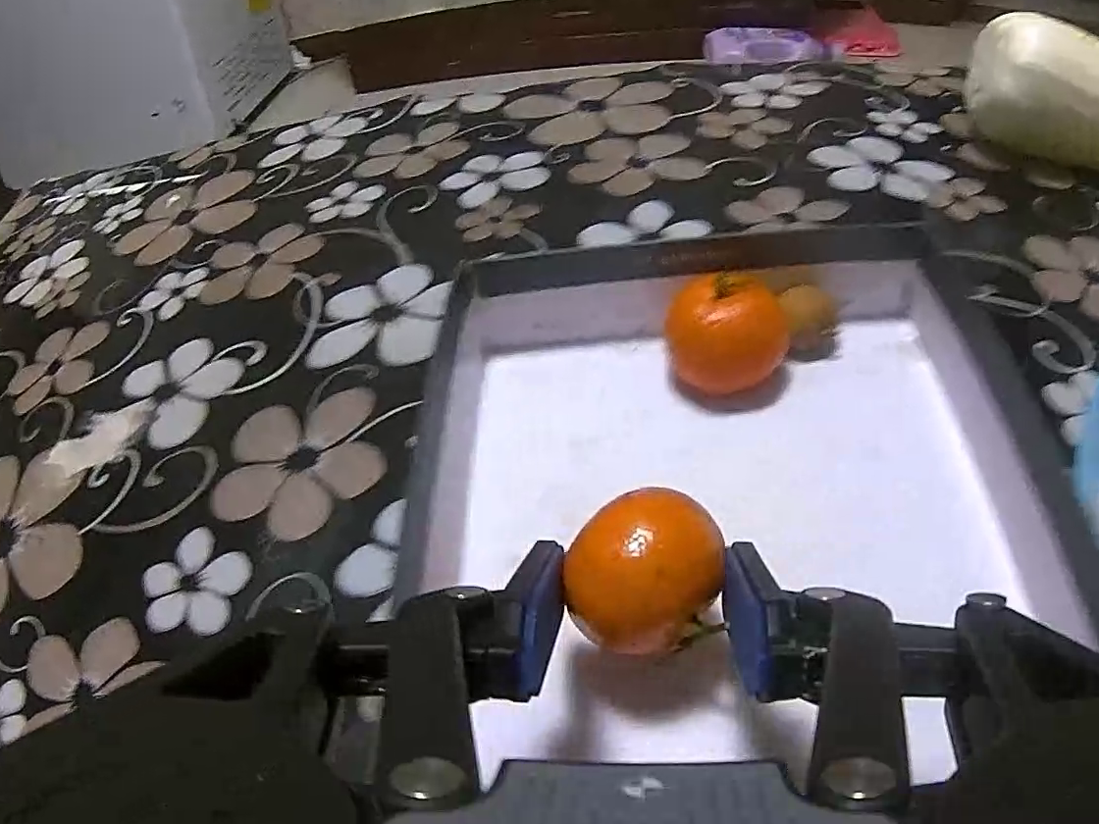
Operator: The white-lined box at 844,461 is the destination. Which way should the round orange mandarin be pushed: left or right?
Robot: Right.
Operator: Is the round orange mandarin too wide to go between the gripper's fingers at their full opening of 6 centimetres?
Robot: Nope.
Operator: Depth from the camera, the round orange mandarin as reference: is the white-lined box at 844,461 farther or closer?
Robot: Farther.
